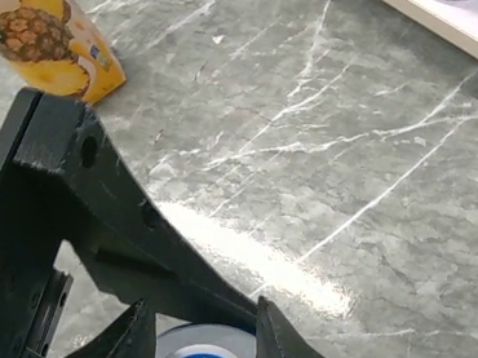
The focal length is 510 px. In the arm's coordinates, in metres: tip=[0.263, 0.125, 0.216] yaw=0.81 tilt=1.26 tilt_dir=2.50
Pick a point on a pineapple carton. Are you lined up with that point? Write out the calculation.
Pineapple carton: pixel (20, 18)
Where the gripper would land if it went straight down: (223, 322)
Error right in the image ~ -0.185 m
Error up in the image ~ 0.256 m
Image right, in the arm's axes = (cos(yaw), sin(yaw)) = (cos(0.81), sin(0.81)) = (0.689, 0.724)
Image up, in the arm's axes = (-sin(yaw), cos(yaw)) = (-0.724, 0.689)
Move = error right * image right + error up * image up = -0.185 * (0.689, 0.724) + 0.256 * (-0.724, 0.689) = (-0.313, 0.042) m
New position = tip + move = (0.263, 0.125) + (-0.313, 0.042) = (-0.050, 0.167) m
Distance to move = sqrt((-0.313)**2 + 0.042**2) = 0.316 m
Lined up (within 0.02 m)? 0.316 >= 0.02, so no
